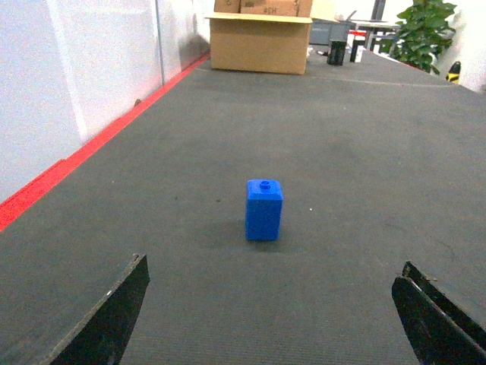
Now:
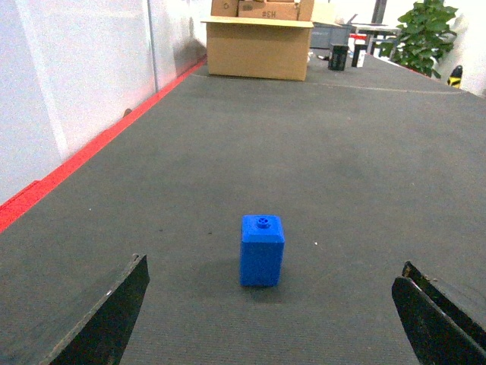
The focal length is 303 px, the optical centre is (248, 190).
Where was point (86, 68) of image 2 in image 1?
[102, 60]
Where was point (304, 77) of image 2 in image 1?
[303, 72]
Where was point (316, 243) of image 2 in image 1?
[311, 209]
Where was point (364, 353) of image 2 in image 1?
[348, 287]
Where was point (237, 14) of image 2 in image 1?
[239, 11]
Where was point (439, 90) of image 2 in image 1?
[432, 84]
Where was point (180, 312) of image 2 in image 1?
[196, 257]
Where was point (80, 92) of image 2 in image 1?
[97, 81]
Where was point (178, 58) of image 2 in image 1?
[182, 53]
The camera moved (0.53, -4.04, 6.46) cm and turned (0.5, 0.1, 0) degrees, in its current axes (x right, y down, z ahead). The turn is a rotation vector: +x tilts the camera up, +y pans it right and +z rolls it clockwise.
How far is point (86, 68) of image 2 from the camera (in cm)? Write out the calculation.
In image 1: (102, 60)
Lens distortion: small
Corrected for the turn = (102, 60) rotated by (-0.5, -0.1, 0) degrees = (102, 63)
Parallax in x = 102 - 86 = 16 px
Pixels from centre = 102 - 248 = -146 px
Depth = (focal length * move right - pixels from centre * move ahead) / parallax = (303 * 0.53 - (-146) * 6.46) / 16 = (160.59 - (-943.16)) / 16 = 1103.75 / 16 = 69.0 cm
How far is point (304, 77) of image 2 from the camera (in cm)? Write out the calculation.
In image 1: (303, 72)
Lens distortion: small
Corrected for the turn = (303, 72) rotated by (-0.5, -0.1, 0) degrees = (302, 75)
Parallax in x = 302 - 304 = -2 px, too small to triangulate
Estimated depth ≈ 142.5 cm
